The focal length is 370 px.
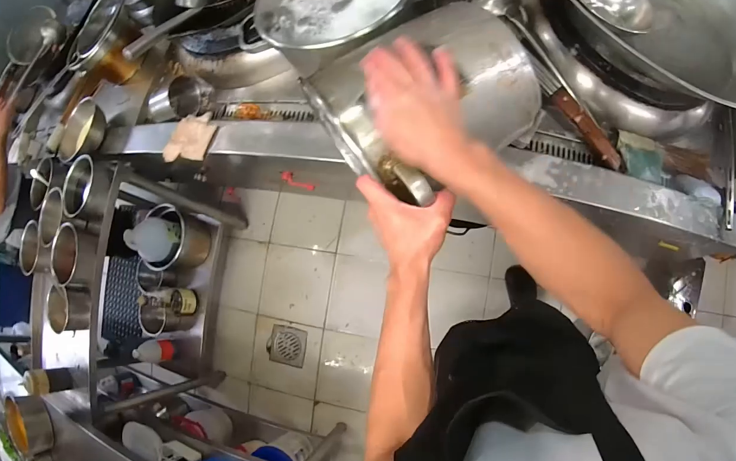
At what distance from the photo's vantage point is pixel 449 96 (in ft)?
1.23

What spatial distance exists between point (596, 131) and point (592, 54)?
6.26 inches

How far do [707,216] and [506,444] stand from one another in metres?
0.67

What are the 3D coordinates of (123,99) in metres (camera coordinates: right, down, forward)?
(-0.768, -0.423, 0.901)

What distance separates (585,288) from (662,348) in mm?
102

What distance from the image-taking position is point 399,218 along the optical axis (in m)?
0.40

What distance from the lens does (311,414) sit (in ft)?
4.59

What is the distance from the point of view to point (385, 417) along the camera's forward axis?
1.208 ft

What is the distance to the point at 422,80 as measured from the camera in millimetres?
378

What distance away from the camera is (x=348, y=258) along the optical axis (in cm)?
148.3

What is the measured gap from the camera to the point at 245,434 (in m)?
1.21

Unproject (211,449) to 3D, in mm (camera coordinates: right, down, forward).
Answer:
(-536, 676, 956)

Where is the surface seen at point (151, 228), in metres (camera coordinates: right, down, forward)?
(-0.756, -0.028, 1.119)

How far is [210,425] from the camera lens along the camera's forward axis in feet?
3.98

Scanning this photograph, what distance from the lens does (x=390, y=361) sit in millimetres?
400

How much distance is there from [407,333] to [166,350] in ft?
4.18
